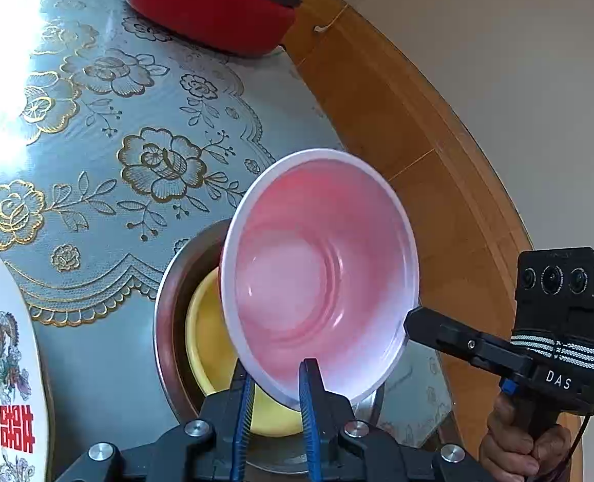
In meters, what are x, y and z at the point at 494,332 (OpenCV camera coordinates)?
(0.691, 0.287, 0.905)

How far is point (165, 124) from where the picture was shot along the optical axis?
29.6 centimetres

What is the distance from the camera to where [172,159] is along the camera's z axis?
0.917 ft

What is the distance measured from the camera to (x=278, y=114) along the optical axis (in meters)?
0.46

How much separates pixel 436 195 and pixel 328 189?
1063mm

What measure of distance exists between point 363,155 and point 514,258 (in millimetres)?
717

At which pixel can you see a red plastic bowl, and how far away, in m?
(320, 281), 0.157 m

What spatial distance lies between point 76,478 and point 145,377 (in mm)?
141

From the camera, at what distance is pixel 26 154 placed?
178mm

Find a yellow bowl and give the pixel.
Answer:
(212,342)

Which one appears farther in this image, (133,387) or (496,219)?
(496,219)

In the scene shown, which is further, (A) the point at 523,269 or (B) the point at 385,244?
(A) the point at 523,269

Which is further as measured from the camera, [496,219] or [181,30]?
[496,219]

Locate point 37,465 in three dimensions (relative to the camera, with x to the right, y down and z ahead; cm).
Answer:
(-10.5, 8.6, 6.9)

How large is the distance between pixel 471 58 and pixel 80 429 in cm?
140.3

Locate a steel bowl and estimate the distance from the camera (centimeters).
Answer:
[171, 306], 15.2 centimeters

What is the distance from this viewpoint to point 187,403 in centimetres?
13.2

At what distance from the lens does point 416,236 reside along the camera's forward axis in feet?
3.67

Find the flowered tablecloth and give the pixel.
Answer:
[84, 81]

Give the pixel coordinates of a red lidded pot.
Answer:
[212, 4]

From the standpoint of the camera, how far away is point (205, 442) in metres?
0.06

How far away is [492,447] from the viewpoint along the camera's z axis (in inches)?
5.24
